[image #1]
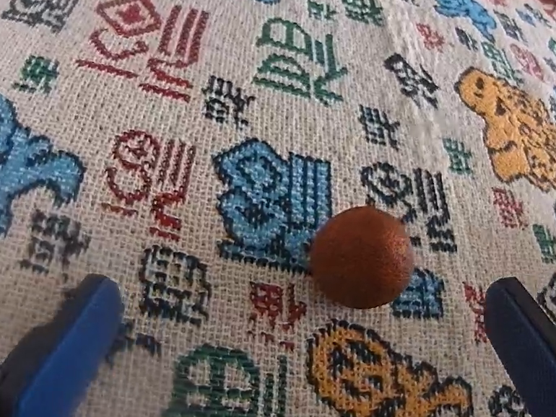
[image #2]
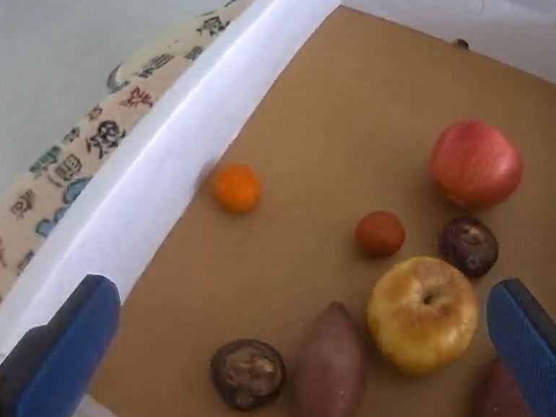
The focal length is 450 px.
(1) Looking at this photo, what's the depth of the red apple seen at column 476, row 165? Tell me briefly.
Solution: I'd say 284 millimetres.
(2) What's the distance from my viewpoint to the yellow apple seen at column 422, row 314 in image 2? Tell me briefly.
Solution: Maybe 217 millimetres.
